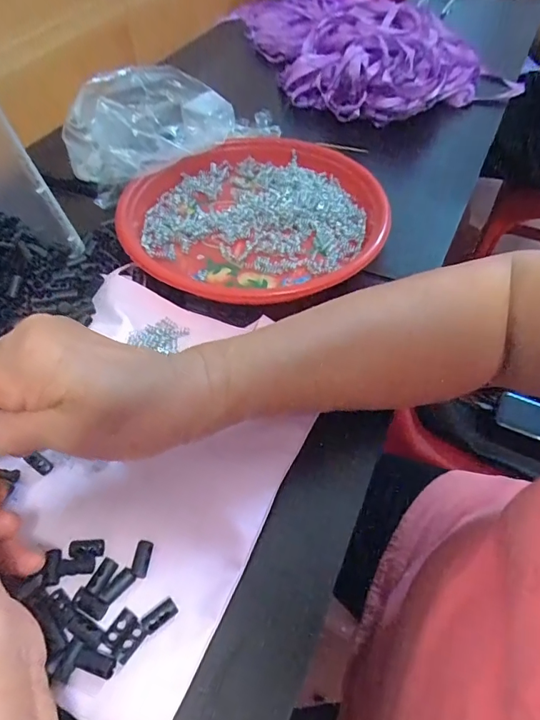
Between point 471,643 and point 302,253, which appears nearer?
point 471,643

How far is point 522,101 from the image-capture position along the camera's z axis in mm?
617

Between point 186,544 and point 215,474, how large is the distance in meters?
0.044

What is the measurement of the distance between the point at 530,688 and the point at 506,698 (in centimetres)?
1.4

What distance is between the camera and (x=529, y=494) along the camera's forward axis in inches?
10.00

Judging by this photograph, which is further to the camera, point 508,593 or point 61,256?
point 61,256

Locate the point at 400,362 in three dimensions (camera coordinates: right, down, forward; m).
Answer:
(0.079, 0.002, 0.273)

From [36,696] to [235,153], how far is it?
465 millimetres

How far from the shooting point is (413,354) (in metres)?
0.273

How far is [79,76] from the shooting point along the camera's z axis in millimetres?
710

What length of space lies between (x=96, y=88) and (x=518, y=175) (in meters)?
0.837

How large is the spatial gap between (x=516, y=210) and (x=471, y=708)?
3.643 feet

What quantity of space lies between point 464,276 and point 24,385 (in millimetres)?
250

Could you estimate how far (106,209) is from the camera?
0.463 metres

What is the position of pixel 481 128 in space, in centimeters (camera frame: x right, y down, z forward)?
(28.6, -31.3, 61.5)

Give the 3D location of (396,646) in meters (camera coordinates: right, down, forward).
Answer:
(0.093, 0.210, 0.333)

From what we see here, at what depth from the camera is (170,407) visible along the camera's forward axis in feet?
0.729

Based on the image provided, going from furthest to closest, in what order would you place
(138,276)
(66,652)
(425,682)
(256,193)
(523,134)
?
(523,134) > (256,193) > (138,276) > (425,682) > (66,652)

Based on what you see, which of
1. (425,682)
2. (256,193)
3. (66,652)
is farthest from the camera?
(256,193)

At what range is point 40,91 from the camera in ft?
2.458

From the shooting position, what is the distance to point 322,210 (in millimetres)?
423

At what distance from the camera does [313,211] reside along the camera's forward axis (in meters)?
0.423

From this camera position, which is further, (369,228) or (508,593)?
(369,228)
